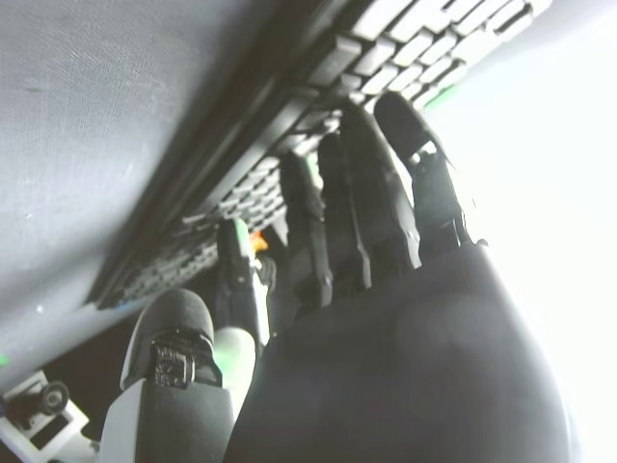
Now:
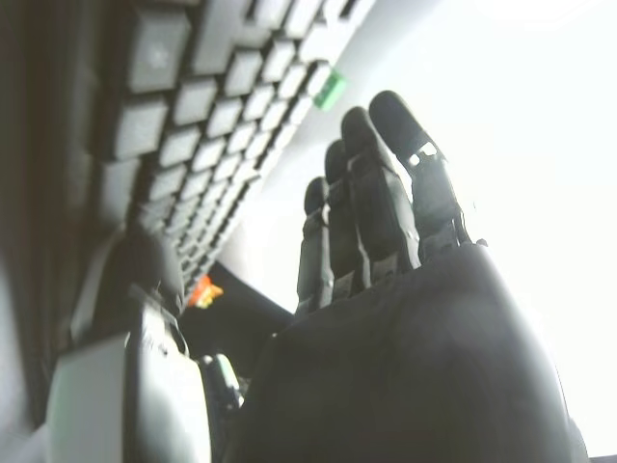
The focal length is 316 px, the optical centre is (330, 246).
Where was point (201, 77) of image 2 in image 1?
[391, 41]
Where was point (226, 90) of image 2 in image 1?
[395, 59]
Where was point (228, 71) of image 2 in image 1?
[406, 44]
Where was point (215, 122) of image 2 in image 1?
[372, 82]
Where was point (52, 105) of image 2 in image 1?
[295, 24]
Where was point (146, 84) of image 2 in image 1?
[361, 32]
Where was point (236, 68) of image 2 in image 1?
[413, 43]
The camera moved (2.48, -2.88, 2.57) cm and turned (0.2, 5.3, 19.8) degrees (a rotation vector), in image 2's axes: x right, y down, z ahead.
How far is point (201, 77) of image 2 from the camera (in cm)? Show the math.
Same point in image 1: (391, 41)
Lens distortion: small
Without the rotation = (391, 41) rotated by (-0.2, -5.3, -19.8) degrees = (290, 40)
Shift in x = 290 - 201 = 89 px
Pixels from centre = 290 - 330 = -40 px
Depth = (focal length · move right - pixels from centre · move ahead) / shift = (316 · 2.48 - (-40) · 2.57) / 89 = (783.68 - (-102.8)) / 89 = 886.48 / 89 = 10.0 cm
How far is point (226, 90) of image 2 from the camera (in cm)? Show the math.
Same point in image 1: (395, 59)
Lens distortion: small
Without the rotation = (395, 59) rotated by (-0.2, -5.3, -19.8) degrees = (299, 56)
Shift in x = 299 - 226 = 73 px
Pixels from centre = 299 - 330 = -31 px
Depth = (focal length · move right - pixels from centre · move ahead) / shift = (316 · 2.48 - (-31) · 2.57) / 73 = (783.68 - (-79.67)) / 73 = 863.35 / 73 = 11.8 cm
